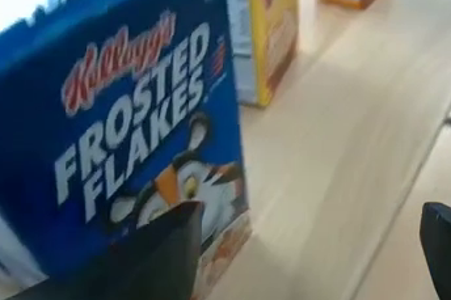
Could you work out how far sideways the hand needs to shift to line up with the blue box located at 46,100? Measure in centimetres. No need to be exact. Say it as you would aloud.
left five centimetres
